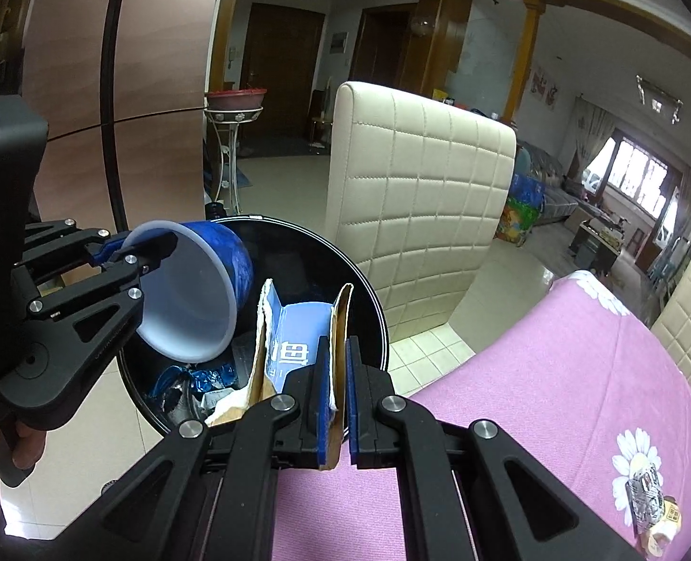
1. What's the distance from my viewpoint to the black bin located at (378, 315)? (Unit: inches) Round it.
10 inches
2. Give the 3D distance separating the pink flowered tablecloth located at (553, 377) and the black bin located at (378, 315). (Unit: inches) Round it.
8 inches
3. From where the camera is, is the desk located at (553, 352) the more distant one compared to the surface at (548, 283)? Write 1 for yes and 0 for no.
0
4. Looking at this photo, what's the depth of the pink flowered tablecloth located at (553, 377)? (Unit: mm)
246 millimeters
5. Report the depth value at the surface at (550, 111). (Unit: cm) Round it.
326 centimeters
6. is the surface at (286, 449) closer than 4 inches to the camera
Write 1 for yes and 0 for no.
1
